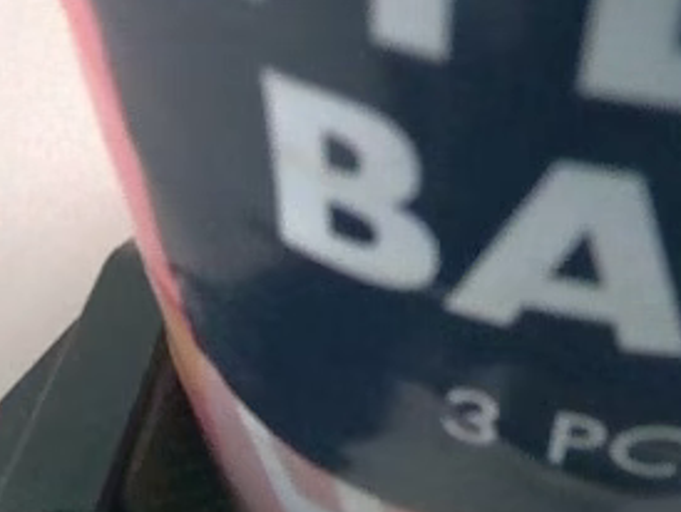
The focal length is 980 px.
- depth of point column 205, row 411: 7cm
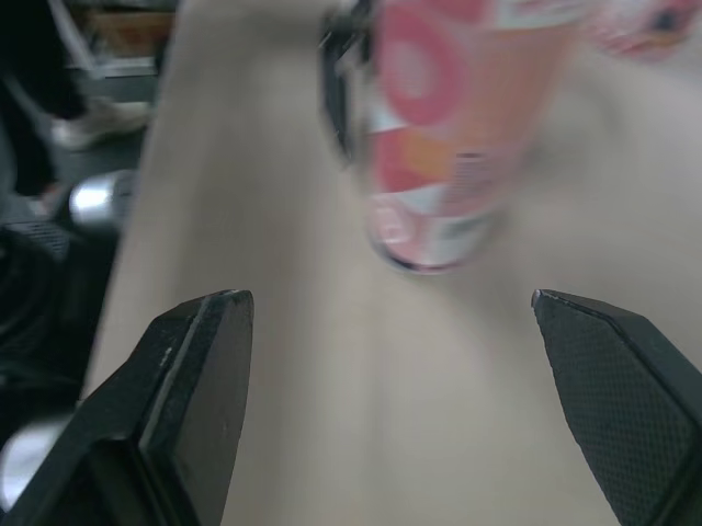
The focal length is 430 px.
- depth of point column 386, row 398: 19cm
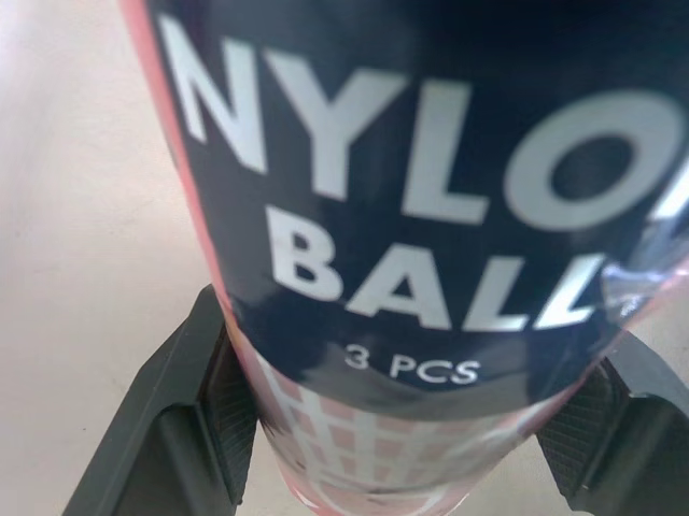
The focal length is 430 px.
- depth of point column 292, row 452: 7cm
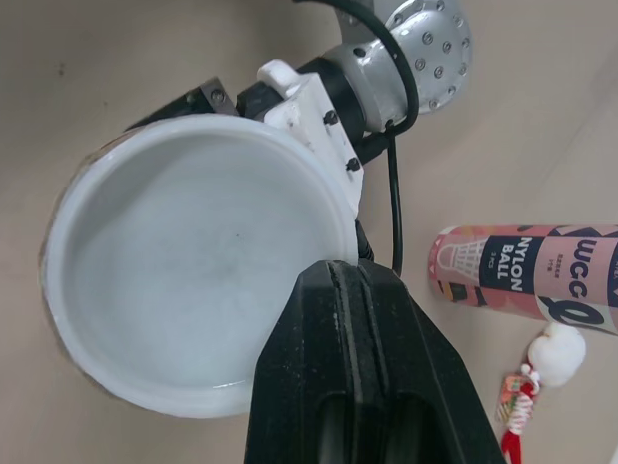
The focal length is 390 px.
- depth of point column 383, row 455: 6cm
